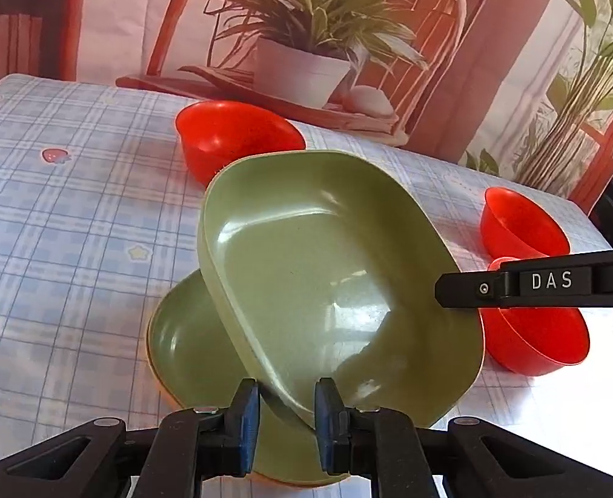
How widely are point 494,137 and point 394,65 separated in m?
0.246

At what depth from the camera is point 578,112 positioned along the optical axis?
2.350ft

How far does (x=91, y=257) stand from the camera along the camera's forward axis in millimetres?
294

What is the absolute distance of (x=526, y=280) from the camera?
0.553 ft

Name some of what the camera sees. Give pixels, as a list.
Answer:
- green square plate [335,290]

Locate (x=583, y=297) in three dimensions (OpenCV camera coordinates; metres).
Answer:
(0.099, 0.016, 0.140)

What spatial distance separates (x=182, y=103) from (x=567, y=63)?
2.089 ft

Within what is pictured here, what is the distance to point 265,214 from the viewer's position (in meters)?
0.226

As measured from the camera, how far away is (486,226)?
0.459 m

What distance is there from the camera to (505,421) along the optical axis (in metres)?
0.307

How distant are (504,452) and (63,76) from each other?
679mm

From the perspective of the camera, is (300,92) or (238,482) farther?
(300,92)

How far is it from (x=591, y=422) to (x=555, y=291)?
0.923 ft

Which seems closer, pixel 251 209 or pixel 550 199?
pixel 251 209

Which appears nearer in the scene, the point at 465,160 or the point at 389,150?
the point at 389,150

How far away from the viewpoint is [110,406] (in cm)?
22.2

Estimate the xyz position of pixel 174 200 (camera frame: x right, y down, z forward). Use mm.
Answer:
(-111, -42, 370)

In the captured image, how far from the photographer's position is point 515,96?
0.694 metres
